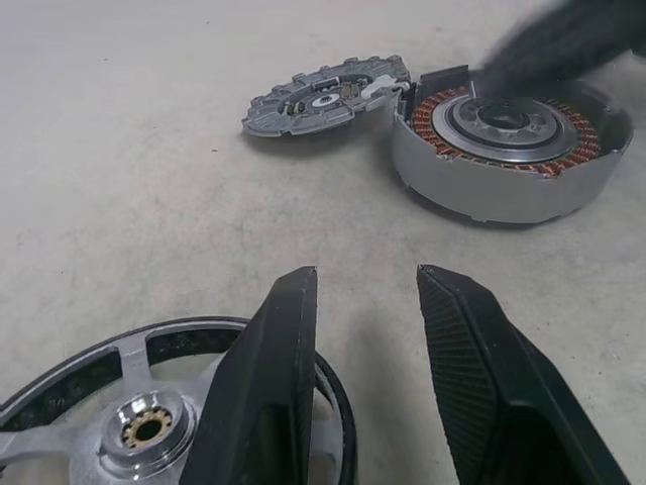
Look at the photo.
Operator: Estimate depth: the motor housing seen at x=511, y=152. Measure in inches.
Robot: 5.7 inches.
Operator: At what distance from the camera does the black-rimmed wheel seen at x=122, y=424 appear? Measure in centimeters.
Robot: 8.9 centimeters.
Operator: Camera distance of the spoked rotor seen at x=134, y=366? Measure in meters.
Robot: 0.105 meters.
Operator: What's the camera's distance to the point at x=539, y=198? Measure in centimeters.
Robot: 13.8 centimeters.
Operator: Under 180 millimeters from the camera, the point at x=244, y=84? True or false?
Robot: False.
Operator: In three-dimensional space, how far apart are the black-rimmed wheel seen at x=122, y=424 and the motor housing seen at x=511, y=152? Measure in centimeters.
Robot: 14.9 centimeters.
